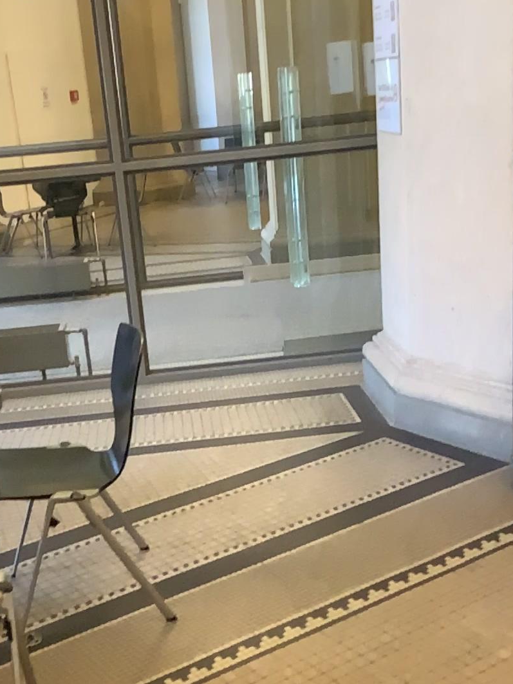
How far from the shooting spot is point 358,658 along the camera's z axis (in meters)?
2.72

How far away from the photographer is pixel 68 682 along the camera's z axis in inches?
106

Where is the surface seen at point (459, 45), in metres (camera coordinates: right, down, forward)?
(0.75, -1.10, 3.93)

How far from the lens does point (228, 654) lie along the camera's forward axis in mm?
2797

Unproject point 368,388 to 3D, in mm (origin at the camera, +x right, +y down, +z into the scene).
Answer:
(509, 214, 4717)

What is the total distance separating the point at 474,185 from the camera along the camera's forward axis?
4038mm

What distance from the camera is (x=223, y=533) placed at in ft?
11.6

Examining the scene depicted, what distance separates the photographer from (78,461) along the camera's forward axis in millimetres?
3553

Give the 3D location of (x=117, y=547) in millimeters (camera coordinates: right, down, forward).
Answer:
(-421, 622, 3060)

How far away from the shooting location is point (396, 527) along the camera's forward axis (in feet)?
11.4

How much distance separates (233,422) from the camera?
15.3ft

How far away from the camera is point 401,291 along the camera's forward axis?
4462 millimetres
